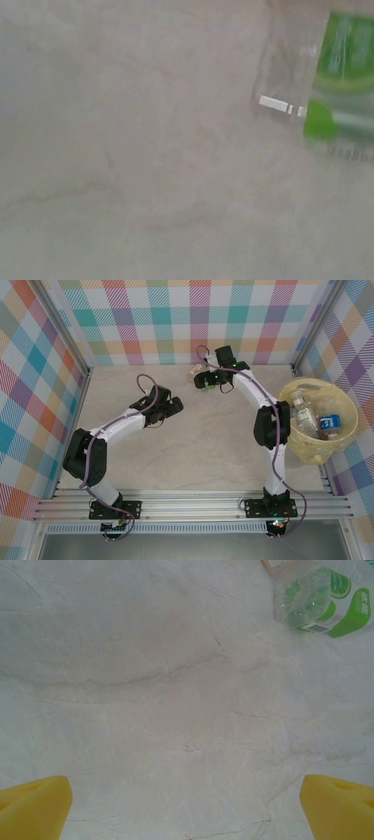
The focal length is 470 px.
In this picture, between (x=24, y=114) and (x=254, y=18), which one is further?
(x=24, y=114)

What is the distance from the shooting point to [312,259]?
229mm

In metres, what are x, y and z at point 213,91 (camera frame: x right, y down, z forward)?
(0.015, -0.026, 0.256)

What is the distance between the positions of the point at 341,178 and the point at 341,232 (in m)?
0.026

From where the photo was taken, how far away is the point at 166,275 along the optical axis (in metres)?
0.248

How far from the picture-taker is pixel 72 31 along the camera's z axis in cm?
28.6

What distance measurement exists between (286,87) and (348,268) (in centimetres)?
9.4

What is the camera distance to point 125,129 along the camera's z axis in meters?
0.267

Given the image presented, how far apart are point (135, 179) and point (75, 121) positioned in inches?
1.99

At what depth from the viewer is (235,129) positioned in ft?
0.818

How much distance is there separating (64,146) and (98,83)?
4.0cm

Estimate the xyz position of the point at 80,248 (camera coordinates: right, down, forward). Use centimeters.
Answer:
(-5.6, 5.8, 26.3)

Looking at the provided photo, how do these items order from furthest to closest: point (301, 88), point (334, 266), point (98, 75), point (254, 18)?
point (98, 75) > point (254, 18) > point (334, 266) > point (301, 88)

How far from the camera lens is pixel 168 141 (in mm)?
259

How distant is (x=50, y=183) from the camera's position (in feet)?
0.899

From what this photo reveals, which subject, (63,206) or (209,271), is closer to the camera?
(209,271)

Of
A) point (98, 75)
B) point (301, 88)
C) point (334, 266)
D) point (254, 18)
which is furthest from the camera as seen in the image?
point (98, 75)

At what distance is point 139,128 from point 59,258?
0.269 ft

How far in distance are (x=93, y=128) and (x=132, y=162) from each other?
0.105 feet

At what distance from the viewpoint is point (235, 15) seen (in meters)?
0.259

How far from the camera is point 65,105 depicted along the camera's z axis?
0.280 meters

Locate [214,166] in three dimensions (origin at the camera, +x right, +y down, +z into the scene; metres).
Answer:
(0.015, 0.014, 0.249)
